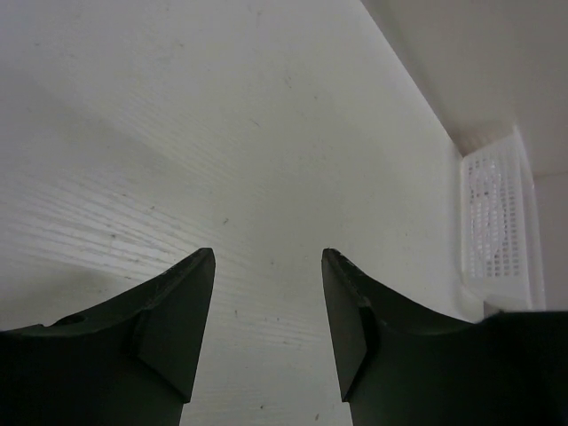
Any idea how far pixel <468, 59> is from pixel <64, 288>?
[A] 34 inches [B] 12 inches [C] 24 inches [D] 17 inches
C
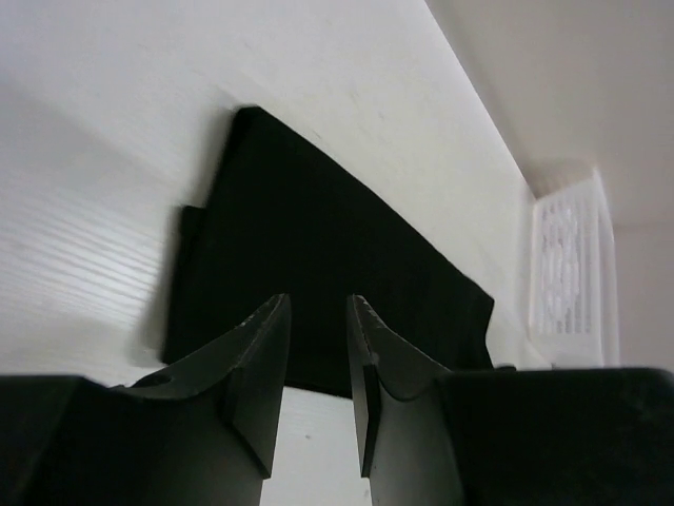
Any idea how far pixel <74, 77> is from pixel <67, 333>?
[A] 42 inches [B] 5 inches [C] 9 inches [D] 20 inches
B
